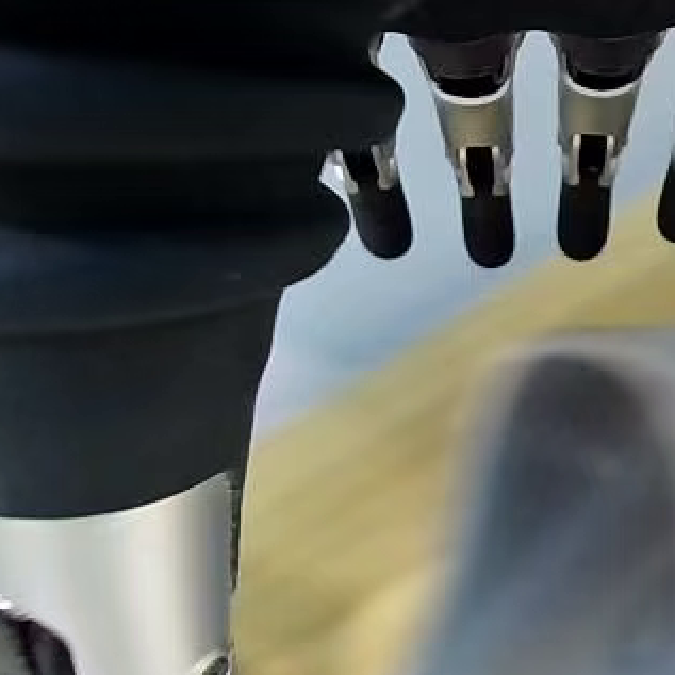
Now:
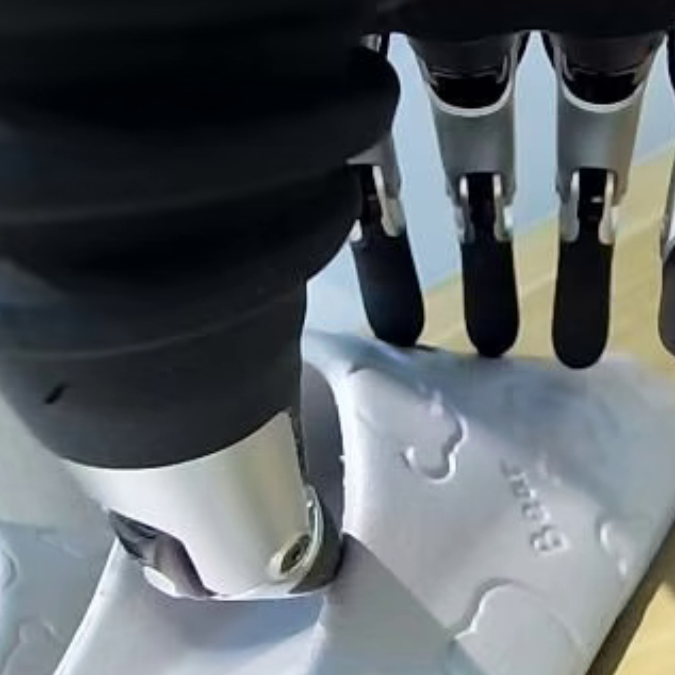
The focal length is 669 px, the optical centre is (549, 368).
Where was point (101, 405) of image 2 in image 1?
on the gripper
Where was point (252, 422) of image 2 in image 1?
on the gripper
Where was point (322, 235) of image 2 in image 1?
on the gripper
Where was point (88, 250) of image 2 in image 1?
on the gripper
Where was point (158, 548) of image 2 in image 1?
on the gripper
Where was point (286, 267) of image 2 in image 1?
on the gripper
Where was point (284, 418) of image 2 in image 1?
on the gripper
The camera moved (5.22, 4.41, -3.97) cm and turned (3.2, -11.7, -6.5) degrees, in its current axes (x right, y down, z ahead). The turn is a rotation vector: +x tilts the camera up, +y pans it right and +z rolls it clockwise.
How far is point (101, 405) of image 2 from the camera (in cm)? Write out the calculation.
In image 1: it moves with the camera, so can't triangulate
Estimated depth ≈ 6.3 cm
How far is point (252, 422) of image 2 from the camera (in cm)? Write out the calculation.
In image 1: it moves with the camera, so can't triangulate
Estimated depth ≈ 7.3 cm
